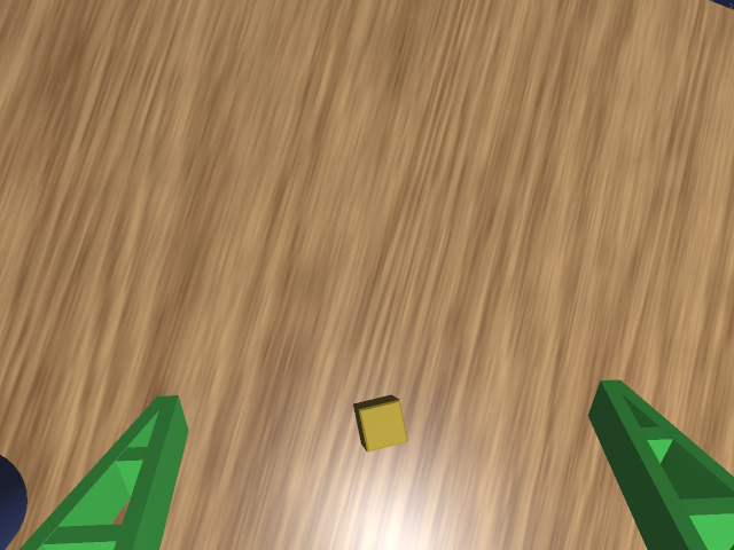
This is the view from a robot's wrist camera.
- depth at the cube at (380,423): 25.0 centimeters
- pixel (306,287) distance from viewpoint: 26.9 centimeters
- shallower of pixel (65,361) and pixel (680,236): pixel (65,361)
- distance from camera to pixel (429,401): 27.4 centimeters
